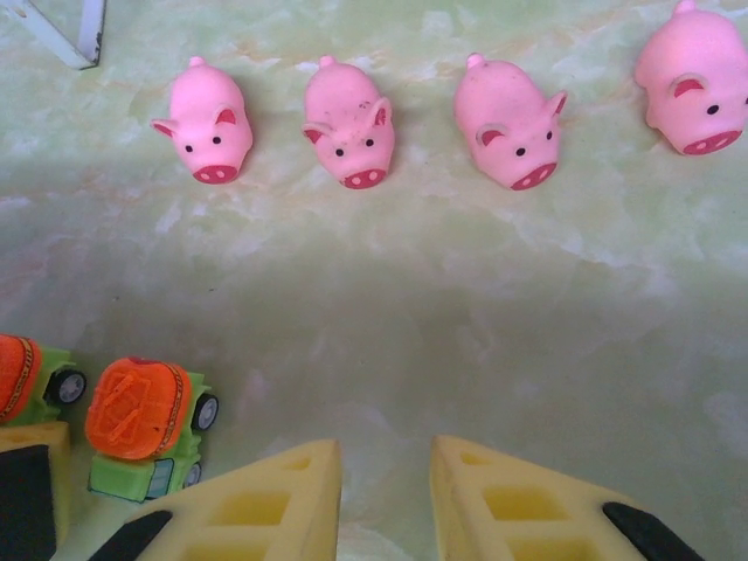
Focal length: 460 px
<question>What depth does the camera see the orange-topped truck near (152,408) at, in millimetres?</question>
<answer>134 millimetres.</answer>
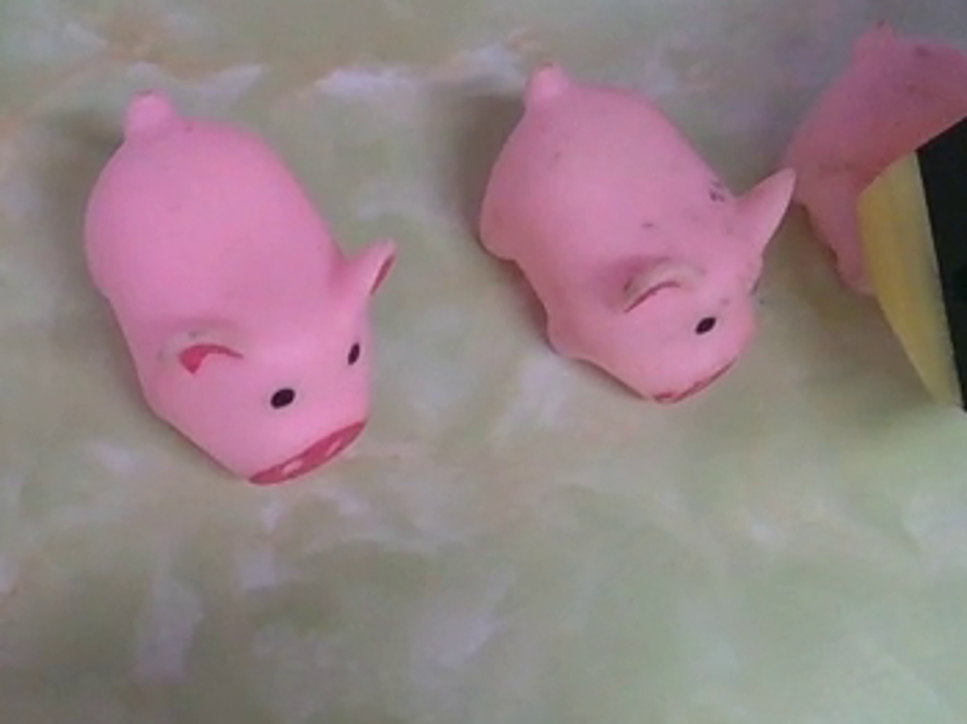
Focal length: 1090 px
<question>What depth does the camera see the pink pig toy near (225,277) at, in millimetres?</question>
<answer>130 millimetres.</answer>
